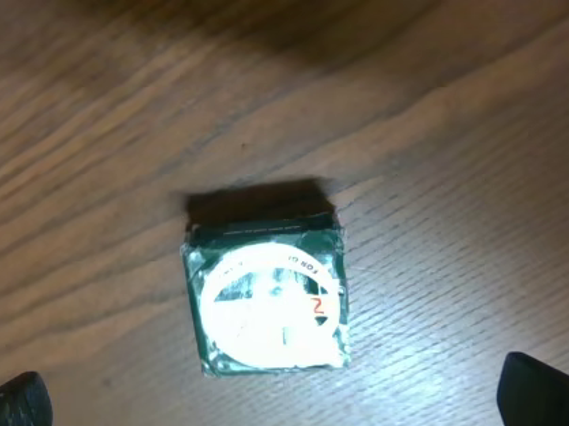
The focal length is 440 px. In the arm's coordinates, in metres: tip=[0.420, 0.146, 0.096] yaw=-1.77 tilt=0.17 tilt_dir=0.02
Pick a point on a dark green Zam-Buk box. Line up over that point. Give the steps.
Dark green Zam-Buk box: pixel (264, 272)
Where the gripper would land: (271, 279)
Gap right in the image: about -0.003 m
Gap up in the image: about 0.003 m
Image right, in the arm's axes = (cos(yaw), sin(yaw)) = (cos(-1.77), sin(-1.77)) = (-0.198, -0.980)
Image up, in the arm's axes = (-sin(yaw), cos(yaw)) = (0.980, -0.198)
Move = gap right * image right + gap up * image up = -0.003 * (-0.198, -0.980) + 0.003 * (0.980, -0.198) = (0.004, 0.002) m
Target = tip + move = (0.420, 0.146) + (0.004, 0.002) = (0.424, 0.148) m
Length of the move = sqrt(0.004^2 + 0.002^2) = 0.004 m
Lined up before the move (within 0.02 m)? 0.004 < 0.02, so yes
